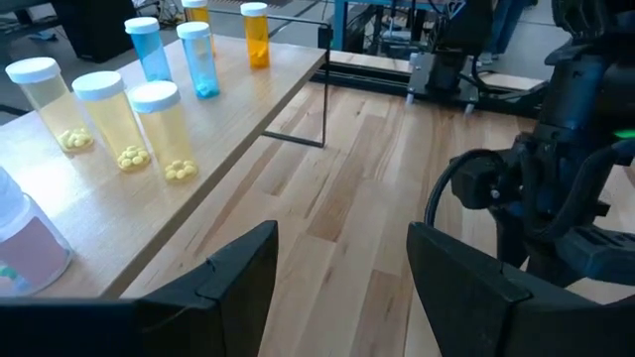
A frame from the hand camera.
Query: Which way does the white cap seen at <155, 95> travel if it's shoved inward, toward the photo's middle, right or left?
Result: right
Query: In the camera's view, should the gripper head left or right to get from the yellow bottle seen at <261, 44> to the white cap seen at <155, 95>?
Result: left
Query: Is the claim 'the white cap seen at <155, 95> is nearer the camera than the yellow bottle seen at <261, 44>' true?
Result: yes
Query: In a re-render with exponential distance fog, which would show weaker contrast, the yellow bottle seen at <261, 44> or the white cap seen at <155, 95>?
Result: the yellow bottle
